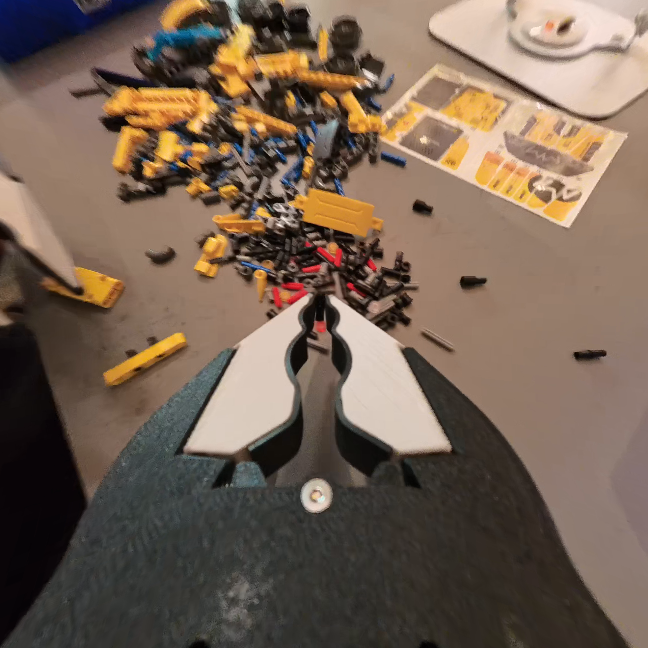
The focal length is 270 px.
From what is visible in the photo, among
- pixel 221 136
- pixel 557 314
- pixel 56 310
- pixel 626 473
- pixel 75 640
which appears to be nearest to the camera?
pixel 75 640

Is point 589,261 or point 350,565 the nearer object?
point 350,565

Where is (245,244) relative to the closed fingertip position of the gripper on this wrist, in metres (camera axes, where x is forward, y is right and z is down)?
(0.069, -0.064, -0.051)

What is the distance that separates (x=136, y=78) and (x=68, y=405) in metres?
0.348

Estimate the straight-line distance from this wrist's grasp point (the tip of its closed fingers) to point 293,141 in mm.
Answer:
184

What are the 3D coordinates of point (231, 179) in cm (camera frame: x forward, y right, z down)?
(24.1, -8.2, -12.8)

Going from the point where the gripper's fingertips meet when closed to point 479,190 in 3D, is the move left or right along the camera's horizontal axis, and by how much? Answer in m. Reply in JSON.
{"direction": "right", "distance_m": 0.132}

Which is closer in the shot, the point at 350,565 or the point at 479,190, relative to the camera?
the point at 350,565

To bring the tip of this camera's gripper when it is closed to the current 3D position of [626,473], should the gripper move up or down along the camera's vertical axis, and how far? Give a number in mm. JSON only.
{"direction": "down", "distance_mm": 98}

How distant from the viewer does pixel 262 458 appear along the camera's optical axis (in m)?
0.066

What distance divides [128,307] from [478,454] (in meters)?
0.237

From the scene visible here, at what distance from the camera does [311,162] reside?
0.790 ft

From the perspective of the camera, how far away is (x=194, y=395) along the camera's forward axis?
7.8cm

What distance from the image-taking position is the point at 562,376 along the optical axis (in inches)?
6.80

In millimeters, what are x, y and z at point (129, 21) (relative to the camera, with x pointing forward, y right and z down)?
(359, -257, -400)

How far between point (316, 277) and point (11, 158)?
13.50 inches

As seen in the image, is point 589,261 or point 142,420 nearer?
point 142,420

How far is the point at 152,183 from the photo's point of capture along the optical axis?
0.241 meters

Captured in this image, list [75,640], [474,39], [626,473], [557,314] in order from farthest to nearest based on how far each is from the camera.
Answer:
[474,39], [557,314], [626,473], [75,640]

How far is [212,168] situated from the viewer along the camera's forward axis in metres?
0.248

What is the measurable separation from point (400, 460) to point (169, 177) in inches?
11.45

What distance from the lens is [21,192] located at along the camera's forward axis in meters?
0.141

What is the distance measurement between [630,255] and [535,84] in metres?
0.200

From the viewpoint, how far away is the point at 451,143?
0.252 meters

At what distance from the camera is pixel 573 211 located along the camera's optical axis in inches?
8.58

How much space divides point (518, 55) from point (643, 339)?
0.315m

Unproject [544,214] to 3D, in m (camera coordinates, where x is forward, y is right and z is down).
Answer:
(0.218, 0.177, -0.088)
